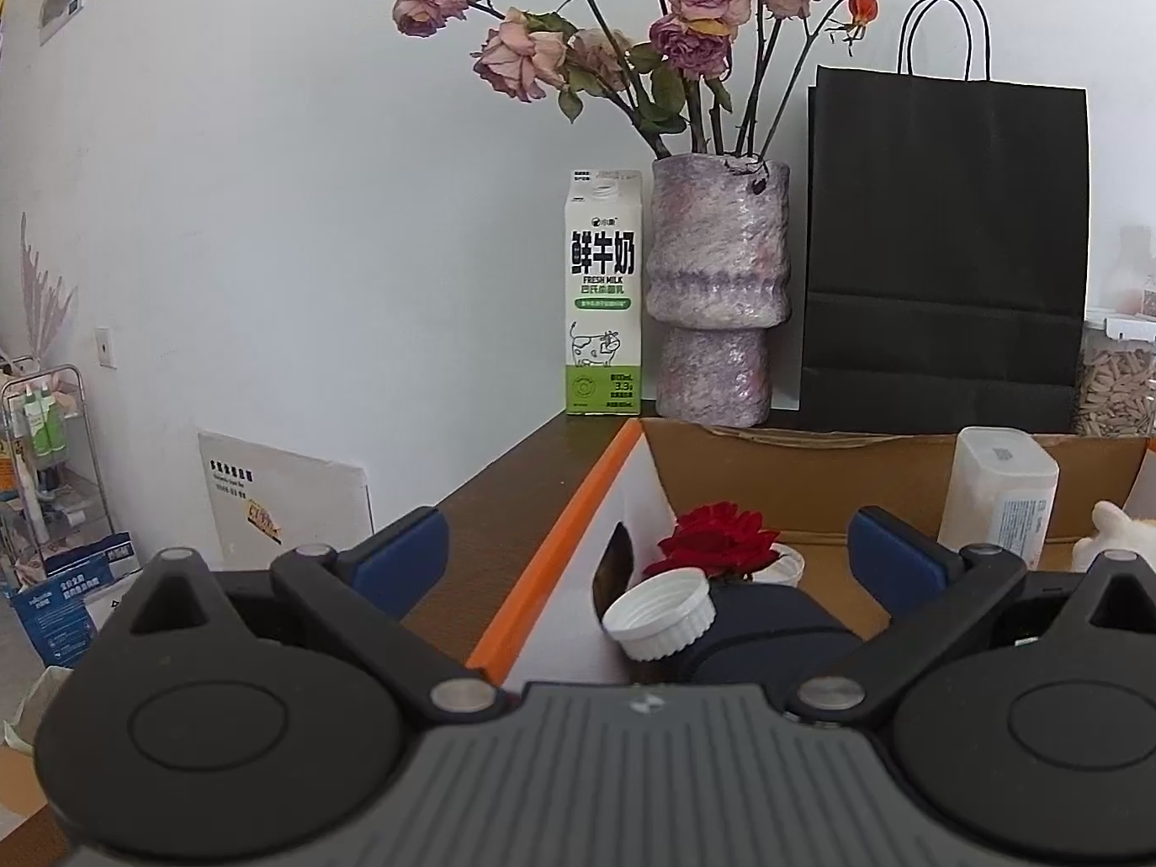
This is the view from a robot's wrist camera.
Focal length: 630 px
Question: If every pixel's x is replaced by image width minus x, does the white canister then sit to the right or left of the white cap at [659, 613]?
Answer: Left.

Question: If the arm swaps the places of the white canister and the white cap at [659, 613], which way does the white cap at [659, 613] travel in the image, left or right?
Answer: Right.

Question: Which would need a smaller patch of clear table to be put down, the white cap at [659, 613] or the milk carton at [601, 294]?
Answer: The white cap.

Question: Which side of centre would the black paper bag at [946, 248] appear on in a copy of this photo wrongly mirrored left-to-right once, left or right?
Answer: Left.

